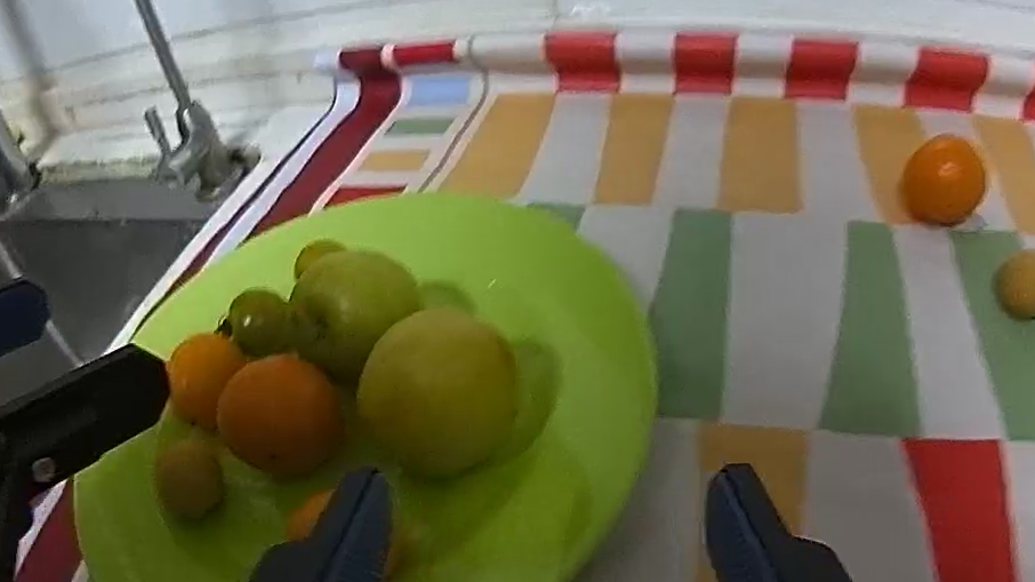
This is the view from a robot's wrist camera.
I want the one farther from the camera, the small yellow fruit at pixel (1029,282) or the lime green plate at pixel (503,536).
small yellow fruit
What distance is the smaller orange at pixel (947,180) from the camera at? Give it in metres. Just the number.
0.262
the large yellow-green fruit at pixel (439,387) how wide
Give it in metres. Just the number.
0.048
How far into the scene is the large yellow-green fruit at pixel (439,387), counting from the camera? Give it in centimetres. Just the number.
19.7
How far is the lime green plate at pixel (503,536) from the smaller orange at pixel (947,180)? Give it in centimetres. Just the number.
22.7
